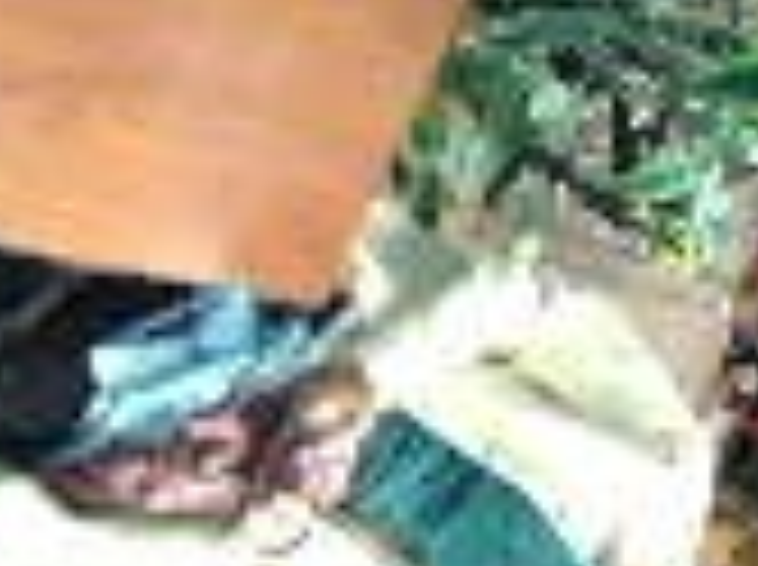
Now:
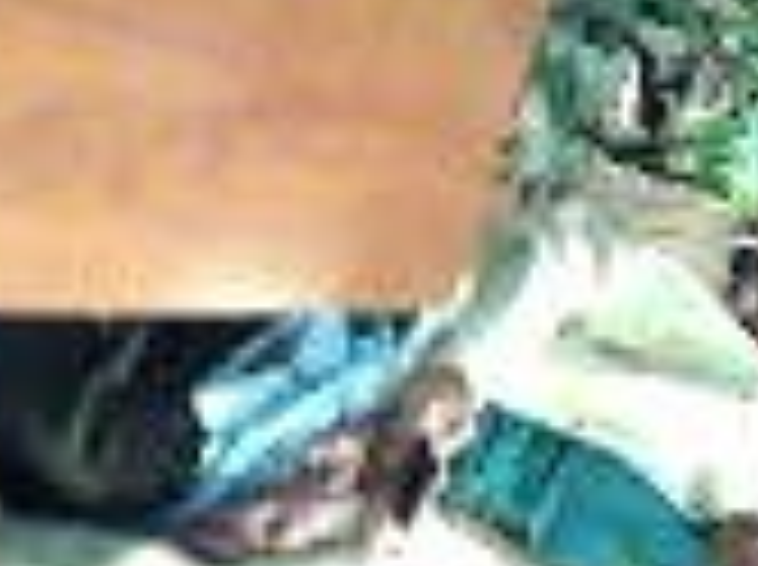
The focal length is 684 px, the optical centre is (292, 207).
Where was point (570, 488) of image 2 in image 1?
[474, 516]
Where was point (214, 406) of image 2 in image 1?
[109, 362]
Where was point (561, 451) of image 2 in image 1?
[470, 478]
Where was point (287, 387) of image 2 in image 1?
[182, 358]
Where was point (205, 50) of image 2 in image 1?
[60, 17]
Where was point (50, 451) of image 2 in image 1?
out of view
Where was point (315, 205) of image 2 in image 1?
[167, 175]
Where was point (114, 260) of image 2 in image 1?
out of view
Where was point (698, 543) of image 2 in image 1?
out of view
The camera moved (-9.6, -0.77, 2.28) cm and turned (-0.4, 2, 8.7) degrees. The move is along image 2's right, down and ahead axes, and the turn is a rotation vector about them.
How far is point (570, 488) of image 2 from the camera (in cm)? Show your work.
Same point in image 1: (474, 516)
Lens distortion: too large to triangulate
Depth by eye ≈ 76.7 cm
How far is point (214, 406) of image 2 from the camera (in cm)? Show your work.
Same point in image 1: (109, 362)
Lens distortion: small
Without the rotation = (109, 362) rotated by (0.4, -2, -8.7) degrees = (109, 386)
Disparity in x = 109 − 214 = -105 px
Pixels from centre = 109 − 292 = -183 px
Depth = (focal length × move right − pixels from centre × move ahead) / disparity = (684 × (-9.6) − (-183) × 2.28) / (-105) = (-6566.4 − (-417.24)) / (-105) = -6149.16 / (-105) = 58.6 cm
